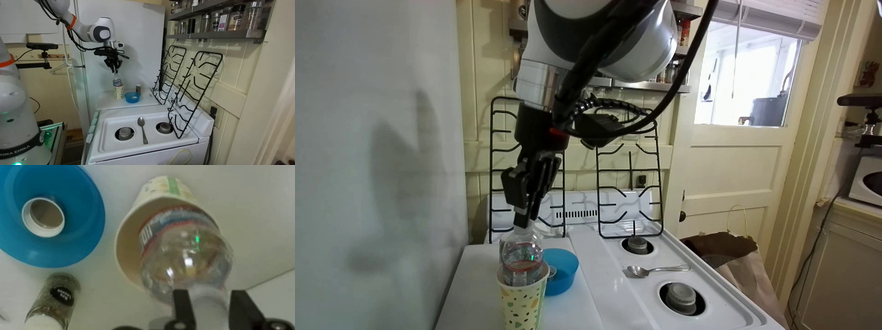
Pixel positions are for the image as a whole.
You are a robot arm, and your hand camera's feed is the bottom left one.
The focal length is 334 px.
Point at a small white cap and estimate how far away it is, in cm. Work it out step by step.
Position in the image: (51, 233)
Endpoints: (21, 217), (64, 217)
Apparent span = 64 − 21 = 43 px
Actual span ≈ 4.4 cm
Distance from the camera = focal length × actual span ÷ apparent span = 334 × 4.4 ÷ 43 = 34.2 cm
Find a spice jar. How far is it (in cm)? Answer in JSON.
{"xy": [55, 295], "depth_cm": 36.1}
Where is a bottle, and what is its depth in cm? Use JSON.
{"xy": [187, 257], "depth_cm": 20.3}
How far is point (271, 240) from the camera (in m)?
0.375
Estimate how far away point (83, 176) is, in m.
0.327
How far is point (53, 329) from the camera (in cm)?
33.6
